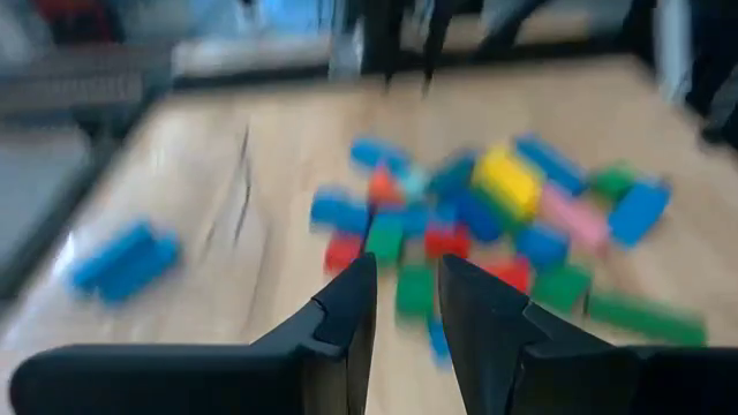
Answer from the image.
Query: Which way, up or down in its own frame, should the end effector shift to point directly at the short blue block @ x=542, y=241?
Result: In the gripper's frame, the vertical direction toward the short blue block @ x=542, y=241 is down.
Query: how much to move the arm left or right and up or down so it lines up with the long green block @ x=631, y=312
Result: 17.8 cm right and 10.6 cm down should do it.
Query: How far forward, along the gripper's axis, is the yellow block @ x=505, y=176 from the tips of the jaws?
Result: Estimated 27.0 cm.
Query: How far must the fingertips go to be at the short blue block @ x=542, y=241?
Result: My estimate: 24.3 cm.
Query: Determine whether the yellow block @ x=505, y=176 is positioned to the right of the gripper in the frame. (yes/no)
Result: yes
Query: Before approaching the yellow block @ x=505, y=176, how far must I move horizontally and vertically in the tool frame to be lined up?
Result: In the gripper frame, pointing the fingers straight at the yellow block @ x=505, y=176 calls for a shift of 12.4 cm right and 4.0 cm down.
